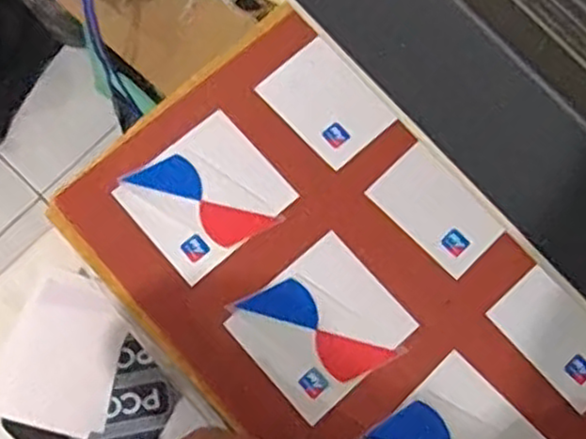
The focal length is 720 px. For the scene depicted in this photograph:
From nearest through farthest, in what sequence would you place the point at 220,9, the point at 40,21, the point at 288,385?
the point at 288,385, the point at 220,9, the point at 40,21

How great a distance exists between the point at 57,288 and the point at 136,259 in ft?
0.549

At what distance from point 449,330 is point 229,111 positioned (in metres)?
0.223

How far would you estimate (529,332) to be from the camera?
0.501 metres

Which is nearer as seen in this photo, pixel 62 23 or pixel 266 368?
pixel 266 368

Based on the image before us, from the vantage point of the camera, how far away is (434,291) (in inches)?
19.80

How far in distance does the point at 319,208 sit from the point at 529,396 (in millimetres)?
190

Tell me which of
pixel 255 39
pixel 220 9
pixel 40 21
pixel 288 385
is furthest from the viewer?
pixel 40 21

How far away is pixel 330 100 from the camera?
0.538 m

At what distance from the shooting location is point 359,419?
18.69 inches

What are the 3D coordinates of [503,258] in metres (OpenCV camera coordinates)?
(0.148, 0.027, 0.511)

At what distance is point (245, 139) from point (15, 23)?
38.43 inches

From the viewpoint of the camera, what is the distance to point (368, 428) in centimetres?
47.4

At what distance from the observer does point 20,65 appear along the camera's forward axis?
4.373 ft

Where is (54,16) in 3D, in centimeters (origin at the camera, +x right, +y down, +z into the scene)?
(-44.1, -37.5, 131.9)

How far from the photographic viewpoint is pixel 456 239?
0.515m

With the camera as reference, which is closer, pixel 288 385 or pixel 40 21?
pixel 288 385

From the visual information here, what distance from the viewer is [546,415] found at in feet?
1.586

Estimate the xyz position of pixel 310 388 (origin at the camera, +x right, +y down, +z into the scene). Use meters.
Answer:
(0.012, 0.113, 0.480)

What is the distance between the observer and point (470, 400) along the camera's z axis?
0.484 m

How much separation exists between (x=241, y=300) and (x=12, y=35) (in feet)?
3.389

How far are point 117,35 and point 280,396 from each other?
458mm

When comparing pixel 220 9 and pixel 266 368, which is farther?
pixel 220 9
